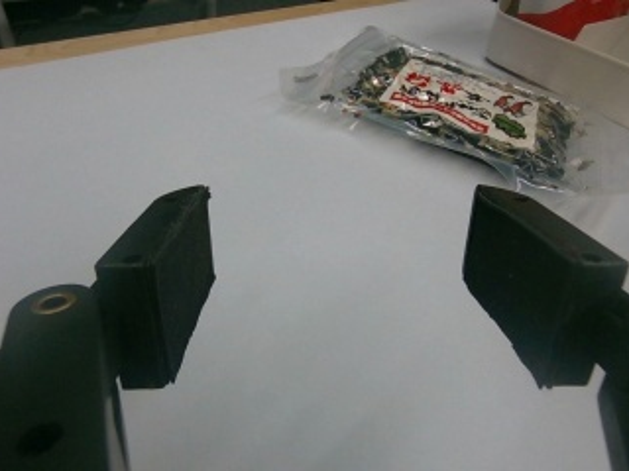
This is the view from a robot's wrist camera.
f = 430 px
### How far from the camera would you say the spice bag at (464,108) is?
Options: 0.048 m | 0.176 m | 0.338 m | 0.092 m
0.338 m

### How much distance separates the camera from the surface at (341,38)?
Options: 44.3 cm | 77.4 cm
44.3 cm

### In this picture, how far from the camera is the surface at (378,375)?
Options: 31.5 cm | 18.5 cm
18.5 cm

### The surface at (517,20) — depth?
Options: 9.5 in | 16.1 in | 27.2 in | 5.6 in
16.1 in

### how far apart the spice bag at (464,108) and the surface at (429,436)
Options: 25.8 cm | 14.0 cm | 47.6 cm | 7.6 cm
25.8 cm

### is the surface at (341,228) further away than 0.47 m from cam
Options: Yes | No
No

